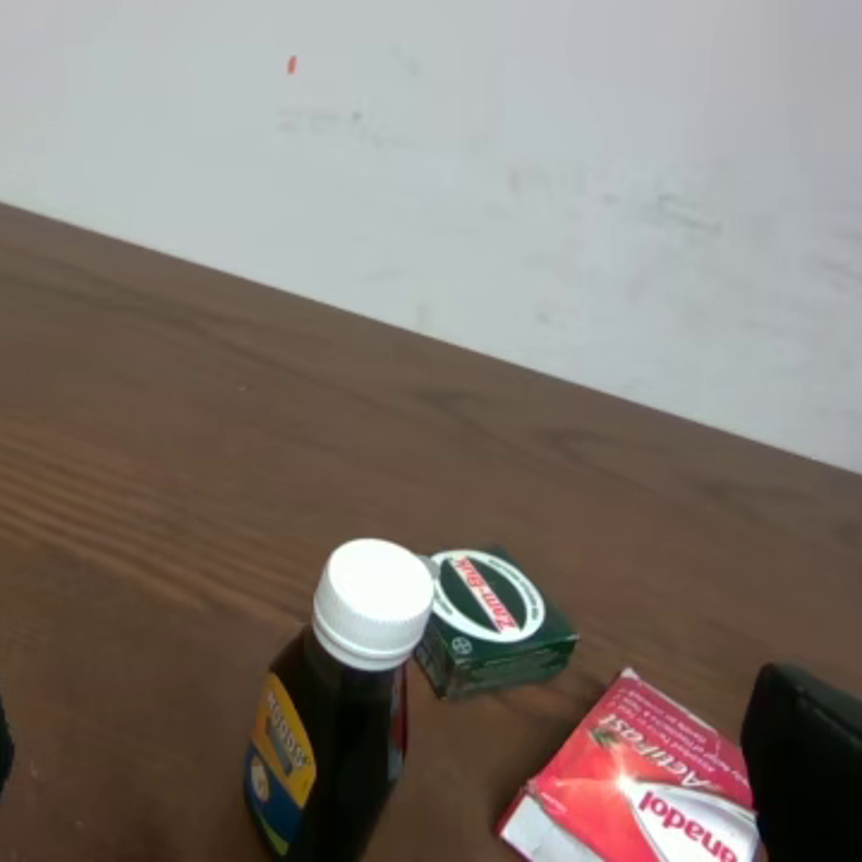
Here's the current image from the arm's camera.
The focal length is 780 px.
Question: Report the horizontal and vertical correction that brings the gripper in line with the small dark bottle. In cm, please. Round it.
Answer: 1 cm to the left; 9 cm down

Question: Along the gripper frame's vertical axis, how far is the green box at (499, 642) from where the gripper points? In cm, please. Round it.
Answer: 14 cm down

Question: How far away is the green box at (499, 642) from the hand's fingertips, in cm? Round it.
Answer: About 23 cm

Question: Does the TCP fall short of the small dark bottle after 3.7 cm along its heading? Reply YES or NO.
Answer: YES

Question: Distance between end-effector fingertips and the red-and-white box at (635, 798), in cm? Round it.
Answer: About 20 cm

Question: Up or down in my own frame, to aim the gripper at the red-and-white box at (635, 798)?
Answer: Down

